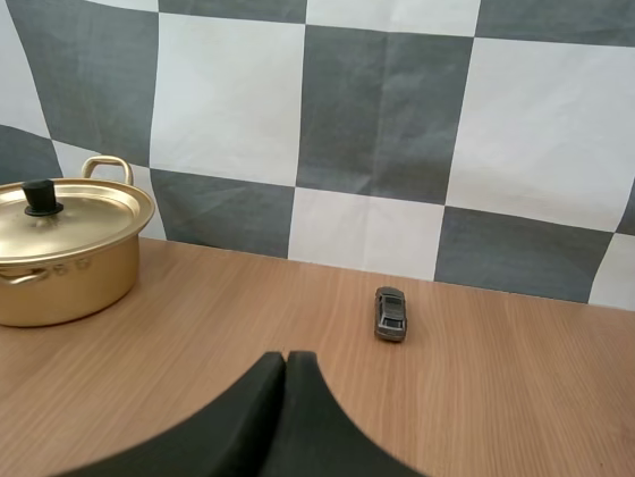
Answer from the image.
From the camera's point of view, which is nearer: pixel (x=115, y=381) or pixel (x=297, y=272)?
I'd say pixel (x=115, y=381).

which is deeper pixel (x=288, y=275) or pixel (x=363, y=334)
The farther one is pixel (x=288, y=275).

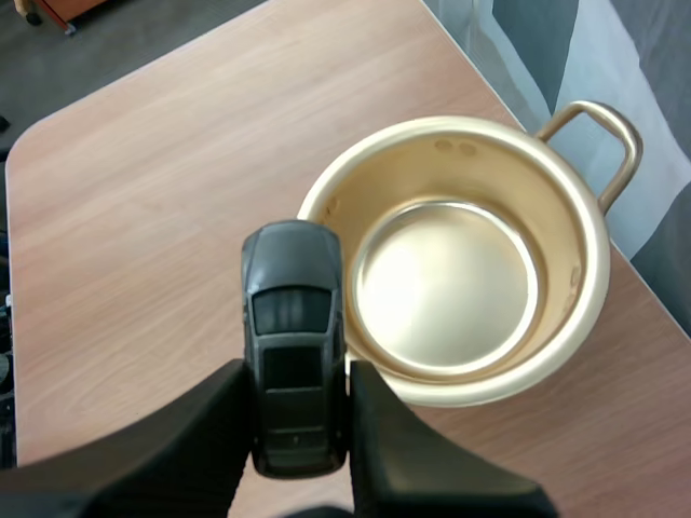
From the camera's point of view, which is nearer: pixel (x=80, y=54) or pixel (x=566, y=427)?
I'd say pixel (x=566, y=427).

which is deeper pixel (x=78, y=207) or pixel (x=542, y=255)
The farther one is pixel (x=78, y=207).

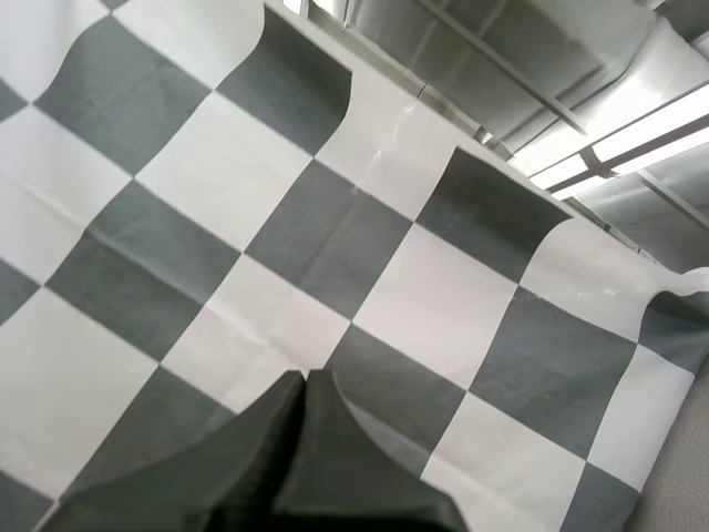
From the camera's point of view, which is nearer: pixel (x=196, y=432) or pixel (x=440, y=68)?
I'd say pixel (x=196, y=432).

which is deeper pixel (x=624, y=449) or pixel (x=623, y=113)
The farther one is pixel (x=623, y=113).

